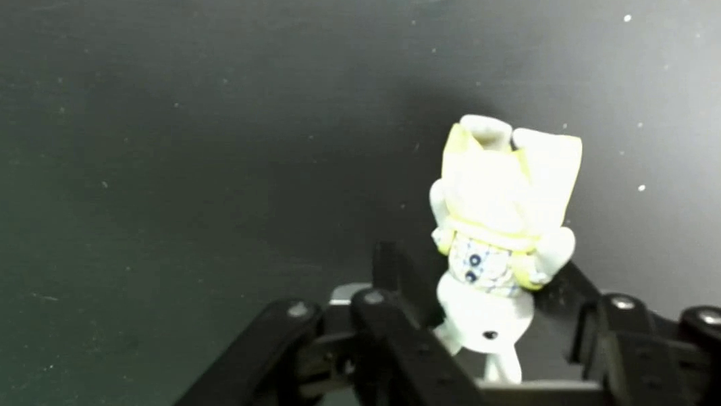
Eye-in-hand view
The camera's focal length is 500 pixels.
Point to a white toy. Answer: (494, 244)
